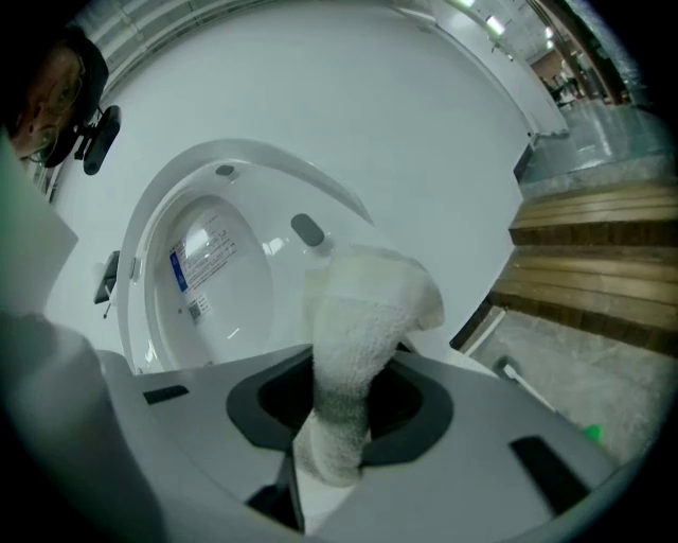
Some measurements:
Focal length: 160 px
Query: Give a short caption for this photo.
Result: Gripper holding a white cloth near a toilet
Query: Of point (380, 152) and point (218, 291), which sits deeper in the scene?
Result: The farther one is point (380, 152).
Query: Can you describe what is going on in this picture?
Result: A fisheye view shows a gripper holding a white cloth in front of a white, toilet-like fixture with a printed sticker on it, with a person in a dark cap at the upper left and wooden steps at the right.
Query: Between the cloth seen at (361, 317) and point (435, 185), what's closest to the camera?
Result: The cloth seen at (361, 317) sits closer.
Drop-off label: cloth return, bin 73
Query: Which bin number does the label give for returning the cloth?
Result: The label says bin 73.
